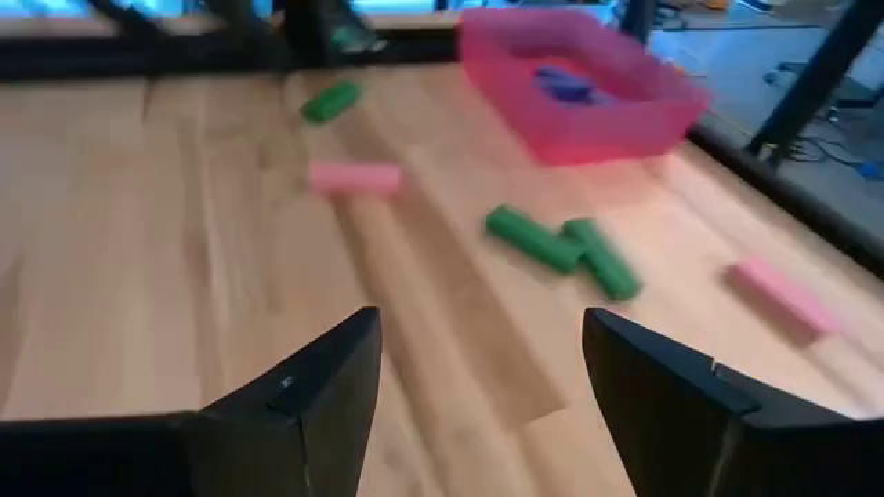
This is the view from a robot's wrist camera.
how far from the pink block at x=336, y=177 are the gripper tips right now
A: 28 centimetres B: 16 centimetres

A

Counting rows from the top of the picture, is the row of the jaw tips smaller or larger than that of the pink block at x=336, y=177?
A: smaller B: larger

B

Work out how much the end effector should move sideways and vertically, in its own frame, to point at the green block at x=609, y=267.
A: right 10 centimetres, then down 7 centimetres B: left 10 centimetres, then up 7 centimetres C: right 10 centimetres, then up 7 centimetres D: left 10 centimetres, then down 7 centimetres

A

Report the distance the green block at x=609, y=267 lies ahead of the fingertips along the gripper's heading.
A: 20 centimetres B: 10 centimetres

A

